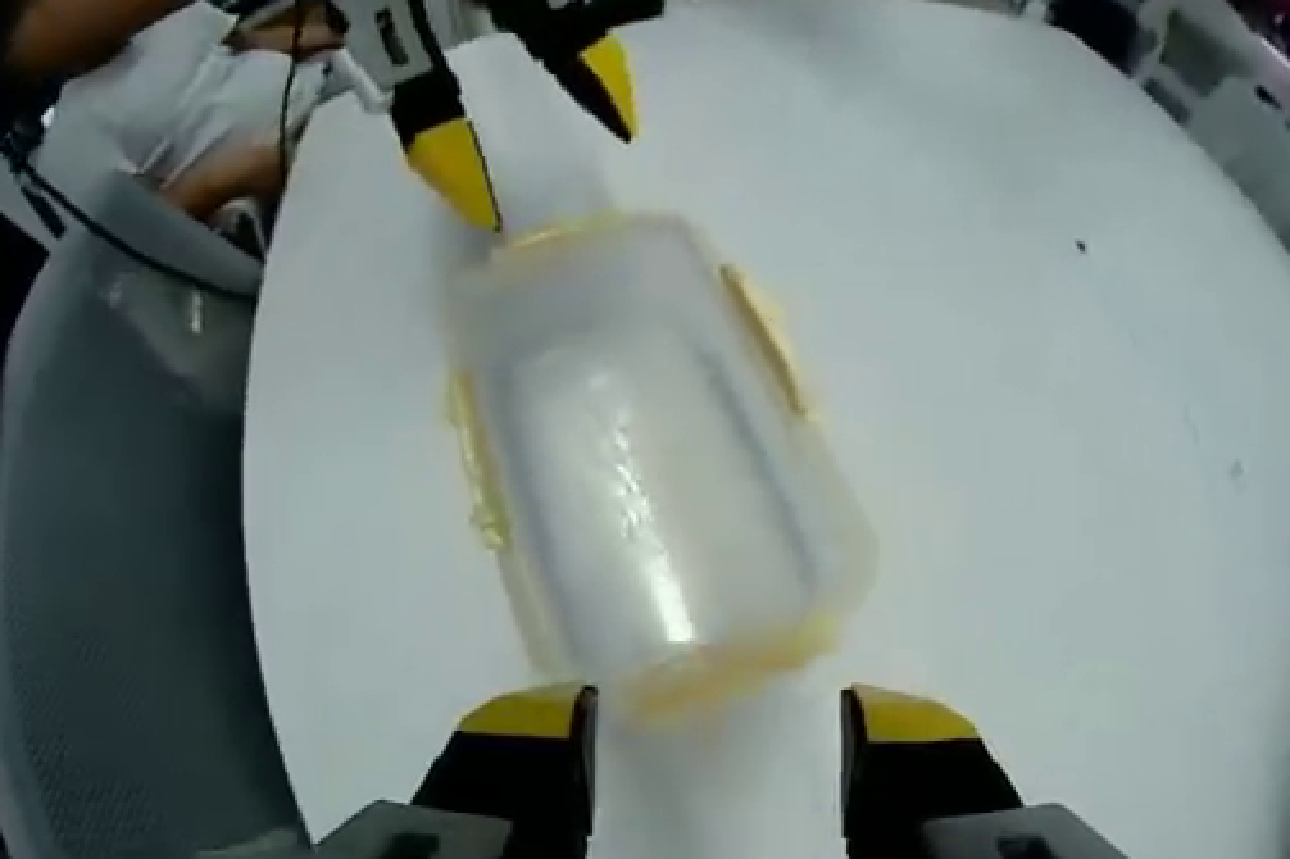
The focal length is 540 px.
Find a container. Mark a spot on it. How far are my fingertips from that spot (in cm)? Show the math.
Where the fingertips would meet: pixel (754, 673), depth ≈ 12.8 cm
Container: pixel (668, 508), depth ≈ 23.3 cm
Forward = object depth - fingertip depth = 23.3 - 12.8 = 10.5 cm
Right of the fingertips ≈ -2.9 cm
Down from the fingertips ≈ -3.1 cm
Total distance = sqrt(forward^2 + right^2 + down^2) = sqrt(10.5^2 + (-2.9)^2 + (-3.1)^2) = 11.3 cm
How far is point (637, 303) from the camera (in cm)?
27.5
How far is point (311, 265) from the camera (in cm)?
29.1
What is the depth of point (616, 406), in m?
0.251
